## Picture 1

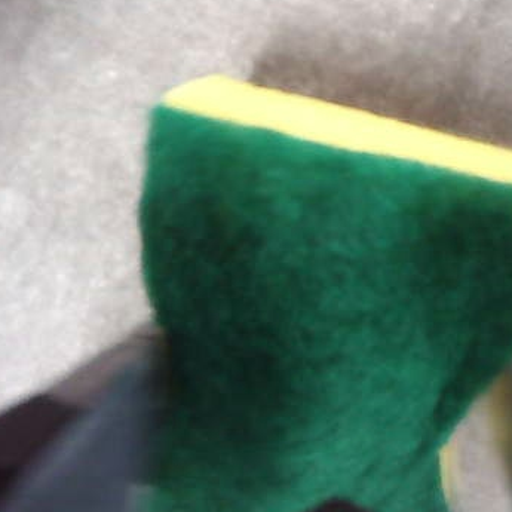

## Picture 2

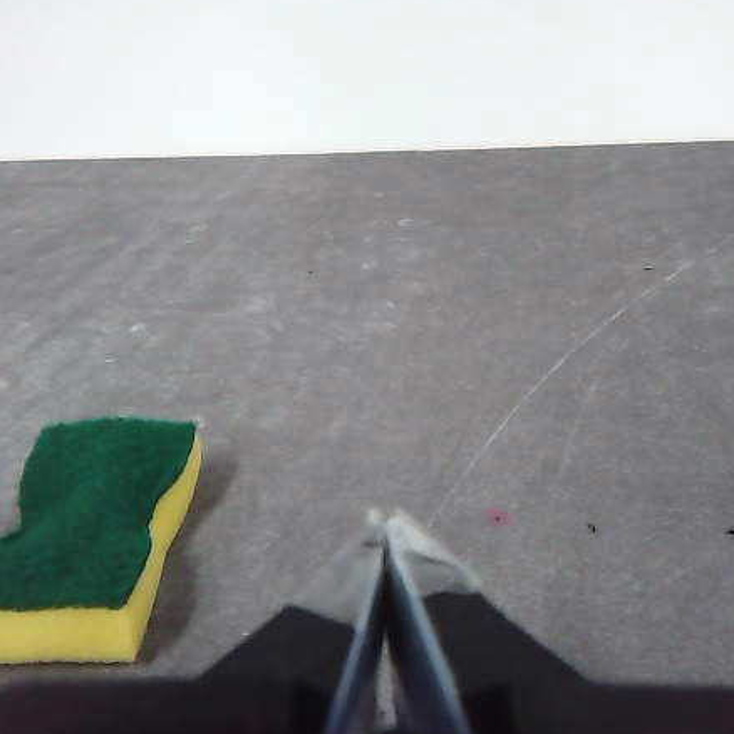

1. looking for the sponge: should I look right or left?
Left.
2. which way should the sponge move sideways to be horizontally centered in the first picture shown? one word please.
Left.
